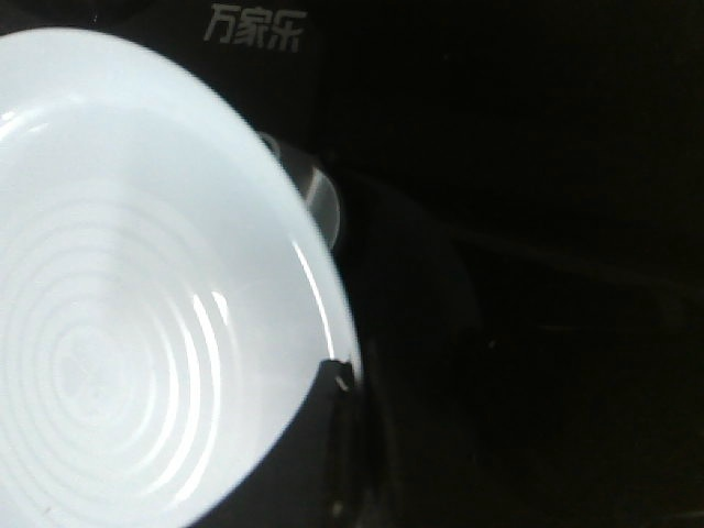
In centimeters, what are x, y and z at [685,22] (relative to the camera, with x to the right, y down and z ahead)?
(9.1, -6.2, 14.7)

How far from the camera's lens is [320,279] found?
12.0 cm

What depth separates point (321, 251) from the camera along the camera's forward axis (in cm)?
12.0

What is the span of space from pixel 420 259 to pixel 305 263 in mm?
59

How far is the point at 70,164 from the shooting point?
0.140 m

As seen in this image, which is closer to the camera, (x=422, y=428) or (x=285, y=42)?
(x=422, y=428)

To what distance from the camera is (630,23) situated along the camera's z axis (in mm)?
153

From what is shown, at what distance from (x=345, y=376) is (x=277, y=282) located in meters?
0.034

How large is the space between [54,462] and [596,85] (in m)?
0.182

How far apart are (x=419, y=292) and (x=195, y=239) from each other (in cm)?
7.2

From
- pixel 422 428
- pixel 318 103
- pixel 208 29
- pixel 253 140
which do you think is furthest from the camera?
pixel 208 29

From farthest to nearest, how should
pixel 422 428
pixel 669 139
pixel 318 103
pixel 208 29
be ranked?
pixel 208 29
pixel 318 103
pixel 669 139
pixel 422 428

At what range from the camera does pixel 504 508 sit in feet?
0.198

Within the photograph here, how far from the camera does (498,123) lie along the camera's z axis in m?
0.165

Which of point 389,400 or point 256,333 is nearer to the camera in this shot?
point 389,400

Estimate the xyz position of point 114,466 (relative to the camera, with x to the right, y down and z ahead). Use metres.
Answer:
(-0.060, 0.055, 0.141)

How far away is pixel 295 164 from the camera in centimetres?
15.9

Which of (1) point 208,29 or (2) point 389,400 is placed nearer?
(2) point 389,400

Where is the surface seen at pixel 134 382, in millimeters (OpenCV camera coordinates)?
(-54, 33, 138)

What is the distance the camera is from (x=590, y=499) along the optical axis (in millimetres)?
143

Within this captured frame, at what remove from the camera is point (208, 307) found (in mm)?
131

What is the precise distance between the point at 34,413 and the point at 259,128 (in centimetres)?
11.5

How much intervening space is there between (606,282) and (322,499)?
4.44 inches
